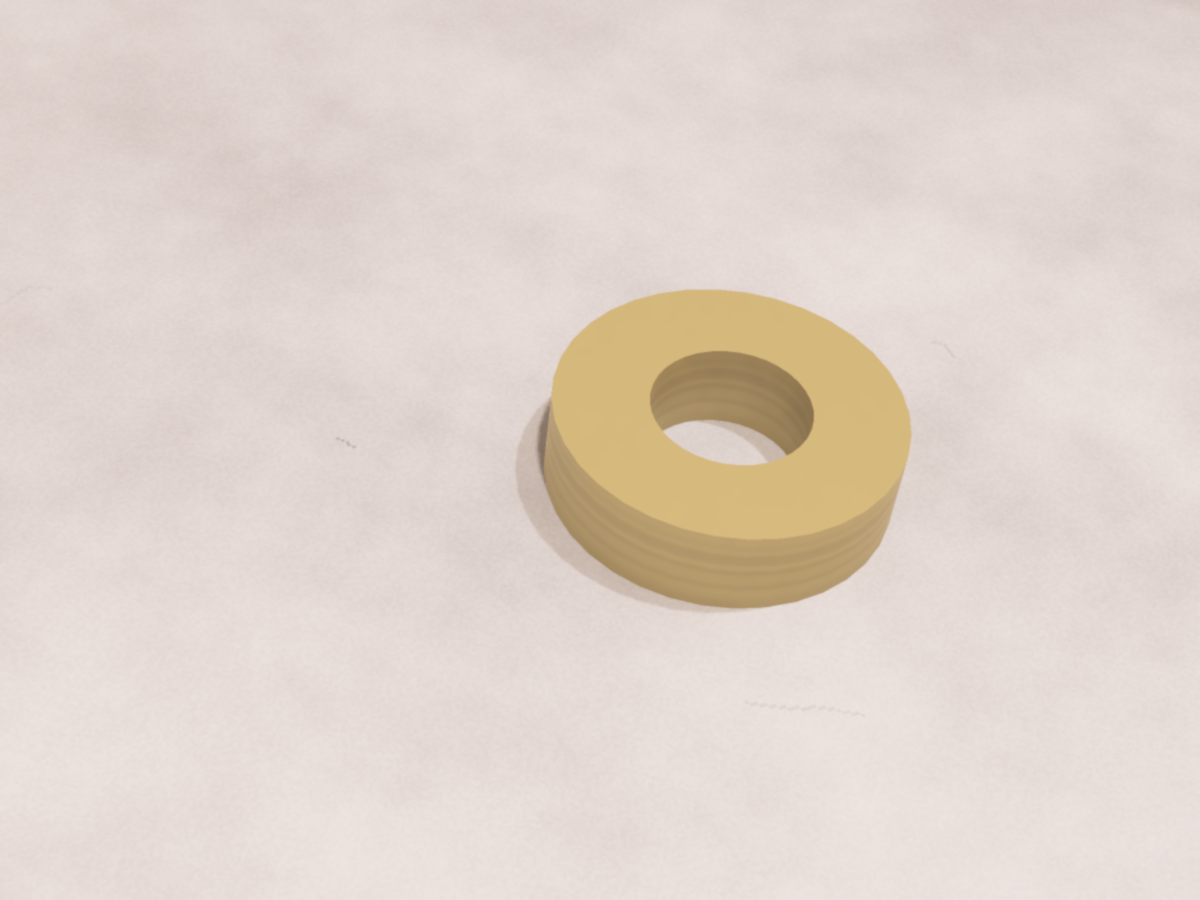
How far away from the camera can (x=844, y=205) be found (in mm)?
468

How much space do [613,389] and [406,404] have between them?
0.046 meters

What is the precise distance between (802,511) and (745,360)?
0.043 metres

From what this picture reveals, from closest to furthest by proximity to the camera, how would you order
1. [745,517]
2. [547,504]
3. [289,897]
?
[289,897]
[745,517]
[547,504]

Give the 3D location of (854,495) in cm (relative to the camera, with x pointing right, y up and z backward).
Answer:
(4.7, -0.8, -37.3)

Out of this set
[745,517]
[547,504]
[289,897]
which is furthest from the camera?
[547,504]

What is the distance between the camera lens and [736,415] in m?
0.410

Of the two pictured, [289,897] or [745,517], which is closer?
[289,897]

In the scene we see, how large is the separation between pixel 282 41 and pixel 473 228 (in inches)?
3.32

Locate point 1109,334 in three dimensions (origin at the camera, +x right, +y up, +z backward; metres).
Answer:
(0.113, 0.026, -0.444)

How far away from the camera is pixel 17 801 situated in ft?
1.082

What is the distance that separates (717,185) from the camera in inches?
18.46

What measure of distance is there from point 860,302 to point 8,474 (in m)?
0.185

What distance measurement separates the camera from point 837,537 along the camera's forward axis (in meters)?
0.370

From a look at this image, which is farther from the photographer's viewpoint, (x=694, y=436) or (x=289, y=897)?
(x=694, y=436)

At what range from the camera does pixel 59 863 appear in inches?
12.69

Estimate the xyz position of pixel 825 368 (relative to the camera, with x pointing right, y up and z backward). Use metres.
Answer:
(0.045, 0.016, -0.397)

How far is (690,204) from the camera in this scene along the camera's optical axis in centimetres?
46.3

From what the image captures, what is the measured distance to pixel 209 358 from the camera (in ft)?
1.345

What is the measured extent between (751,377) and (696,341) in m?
0.013

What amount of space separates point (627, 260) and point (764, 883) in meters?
0.162

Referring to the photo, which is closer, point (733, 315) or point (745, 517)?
point (745, 517)

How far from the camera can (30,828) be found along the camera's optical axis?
0.326 meters
